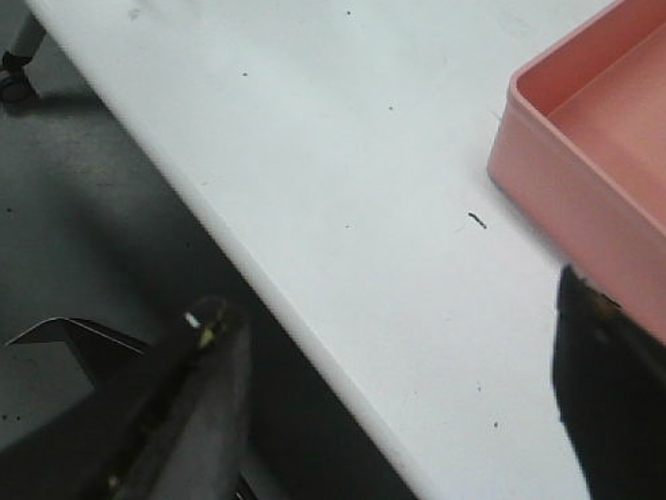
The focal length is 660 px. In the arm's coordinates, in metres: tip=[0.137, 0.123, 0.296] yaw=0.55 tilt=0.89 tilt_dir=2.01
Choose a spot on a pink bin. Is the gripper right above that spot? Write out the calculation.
Pink bin: at (657, 144)
Spot straight below the gripper: (332, 483)
Error right in the picture ≈ 0.227 m
Error up in the picture ≈ 0.216 m
Picture right, in the arm's axes = (cos(yaw), sin(yaw)) = (cos(0.55), sin(0.55)) = (0.853, 0.523)
Picture up, in the arm's axes = (-sin(yaw), cos(yaw)) = (-0.523, 0.853)
Move = error right × picture right + error up × picture up = 0.227 × (0.853, 0.523) + 0.216 × (-0.523, 0.853) = (0.081, 0.303) m
Target = tip + move = (0.137, 0.123) + (0.081, 0.303) = (0.218, 0.426) m
Length of the move = √(0.081² + 0.303²) = 0.314 m
Lined up (within 0.02 m)? 0.314 ≥ 0.02, so no
